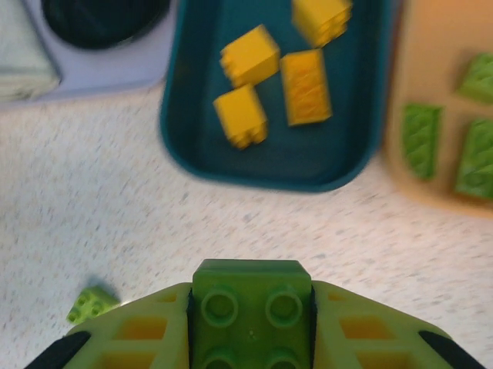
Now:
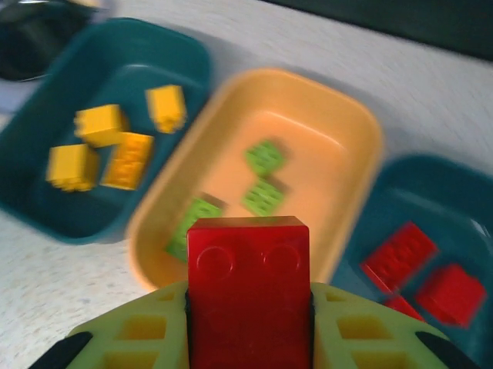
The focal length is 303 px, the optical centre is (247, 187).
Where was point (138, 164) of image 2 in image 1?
[320, 87]
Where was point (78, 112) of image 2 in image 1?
[207, 56]
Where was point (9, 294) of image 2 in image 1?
hidden
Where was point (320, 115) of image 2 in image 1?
out of view
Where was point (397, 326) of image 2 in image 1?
on the gripper
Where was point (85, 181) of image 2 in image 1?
[264, 128]
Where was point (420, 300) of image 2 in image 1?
out of view
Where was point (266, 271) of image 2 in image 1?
moved
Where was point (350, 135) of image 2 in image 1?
out of view
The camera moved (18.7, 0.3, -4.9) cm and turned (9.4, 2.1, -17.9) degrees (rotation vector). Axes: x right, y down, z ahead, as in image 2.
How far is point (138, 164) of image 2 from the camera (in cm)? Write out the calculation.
Same point in image 1: (320, 87)
Lens distortion: small
With the camera's turn undone = (320, 87) rotated by (-9.4, -2.1, 17.9) degrees = (325, 164)
Disparity in x = 325 - 138 = 187 px
Pixels from centre = 325 - 247 = 78 px
Depth = (focal length × move right - pixels from centre × move ahead) / disparity = (303 × 18.7 - 78 × (-4.9)) / 187 = (5666.1 - (-382.2)) / 187 = 6048.3 / 187 = 32.3 cm
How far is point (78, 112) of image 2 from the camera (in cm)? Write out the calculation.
Same point in image 1: (207, 56)
Lens distortion: small
With the camera's turn undone = (207, 56) rotated by (-9.4, -2.1, 17.9) degrees = (231, 103)
Disparity in x = 231 - 78 = 153 px
Pixels from centre = 231 - 247 = -16 px
Depth = (focal length × move right - pixels from centre × move ahead) / disparity = (303 × 18.7 - (-16) × (-4.9)) / 153 = (5666.1 - 78.4) / 153 = 5587.7 / 153 = 36.5 cm
